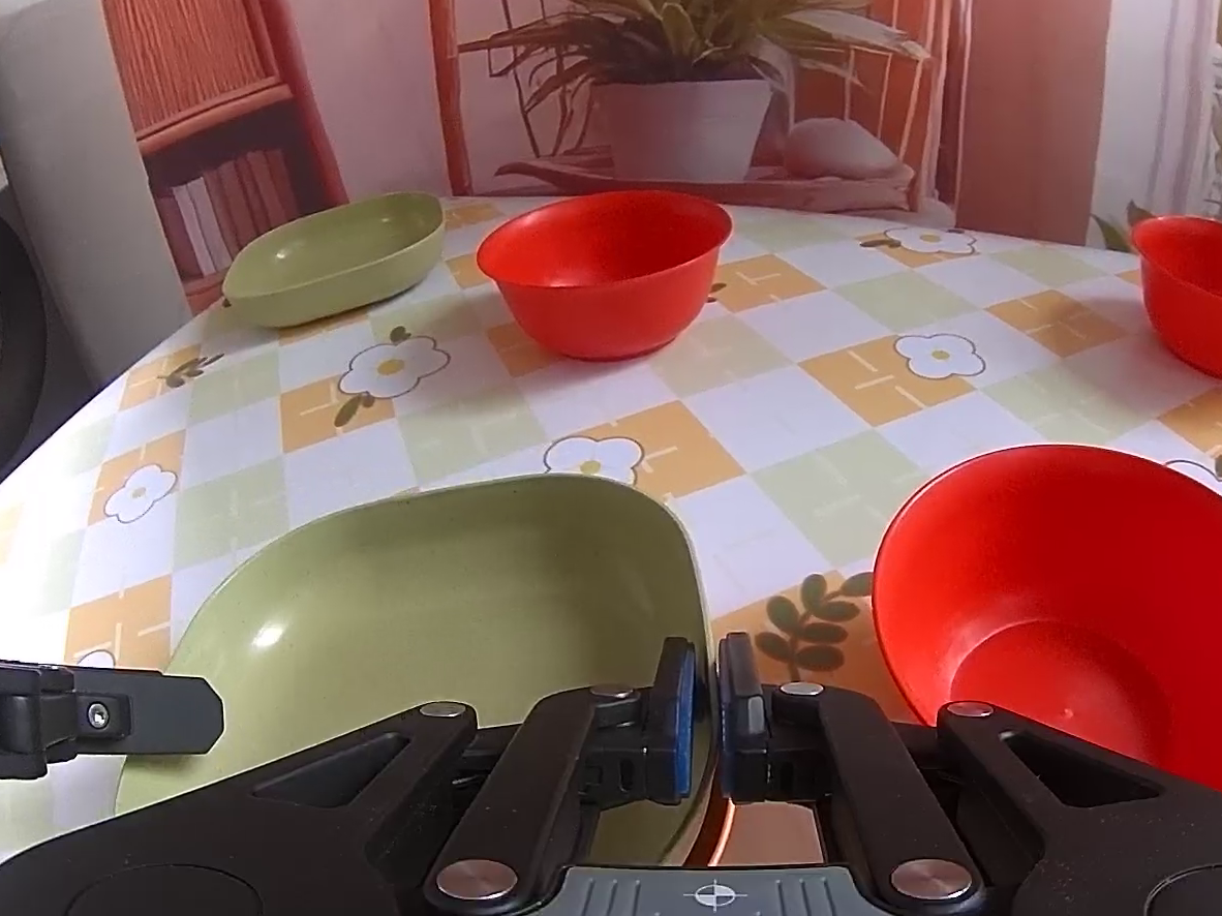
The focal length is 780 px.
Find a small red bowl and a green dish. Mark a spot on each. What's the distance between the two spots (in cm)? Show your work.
Small red bowl: pixel (658, 246), depth ~ 37.5 cm
Green dish: pixel (496, 597), depth ~ 19.6 cm
Gap in the image plane ~ 14.9 cm
Depth gap = 37.5 - 19.6 = 17.9 cm
Distance = sqrt(gap in the image plane**2 + depth gap**2) = sqrt(14.9**2 + 17.9**2) = 23.3 cm
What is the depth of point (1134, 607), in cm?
19.9
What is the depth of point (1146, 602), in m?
0.196
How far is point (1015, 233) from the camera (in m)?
0.571
